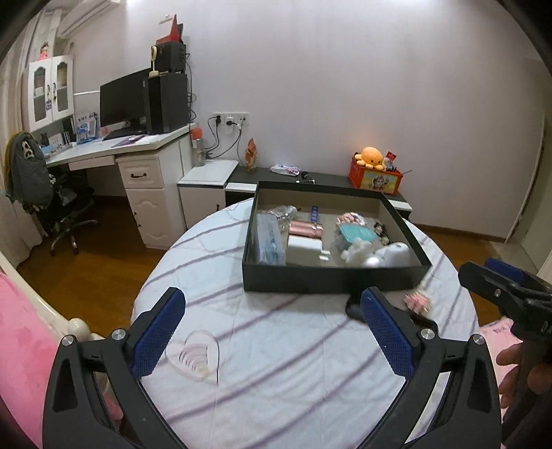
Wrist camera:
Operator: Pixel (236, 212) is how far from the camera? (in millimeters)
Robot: About 432 mm
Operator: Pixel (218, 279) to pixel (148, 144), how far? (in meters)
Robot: About 0.934 m
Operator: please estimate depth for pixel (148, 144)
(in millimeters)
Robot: About 876 mm
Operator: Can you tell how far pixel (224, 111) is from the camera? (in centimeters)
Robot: About 126.0 cm
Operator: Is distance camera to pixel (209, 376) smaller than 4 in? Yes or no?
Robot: No
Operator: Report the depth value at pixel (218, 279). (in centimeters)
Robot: About 28.9 cm
